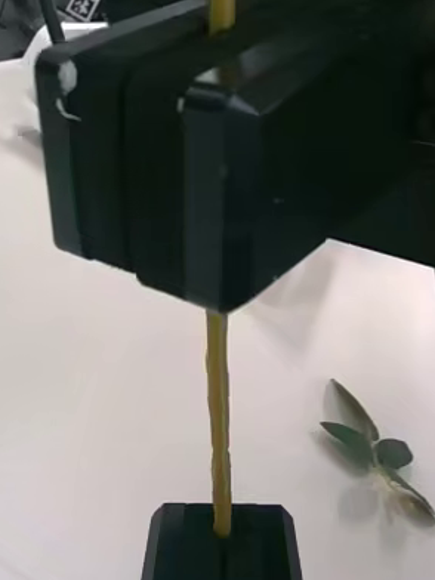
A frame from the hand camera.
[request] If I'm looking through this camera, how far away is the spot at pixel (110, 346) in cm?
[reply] 46.7cm
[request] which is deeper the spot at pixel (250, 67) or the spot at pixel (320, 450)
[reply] the spot at pixel (320, 450)
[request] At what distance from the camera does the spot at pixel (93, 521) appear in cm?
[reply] 35.4cm
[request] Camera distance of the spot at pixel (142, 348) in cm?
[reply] 48.5cm
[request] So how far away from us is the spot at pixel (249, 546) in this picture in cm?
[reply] 10.2cm
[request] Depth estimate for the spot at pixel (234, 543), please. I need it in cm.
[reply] 10.2cm
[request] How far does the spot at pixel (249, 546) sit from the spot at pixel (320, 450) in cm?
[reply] 41.8cm
